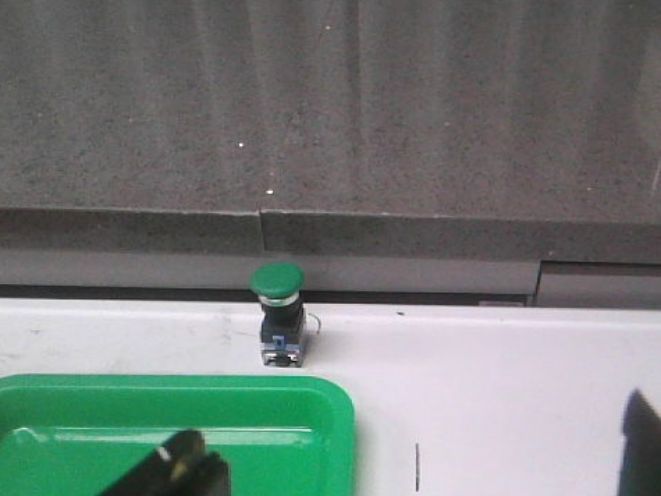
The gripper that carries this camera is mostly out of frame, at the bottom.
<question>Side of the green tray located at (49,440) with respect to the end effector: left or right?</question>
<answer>left</answer>
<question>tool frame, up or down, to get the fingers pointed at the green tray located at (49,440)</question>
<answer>down</answer>
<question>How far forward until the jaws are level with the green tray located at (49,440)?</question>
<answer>0.301 meters</answer>
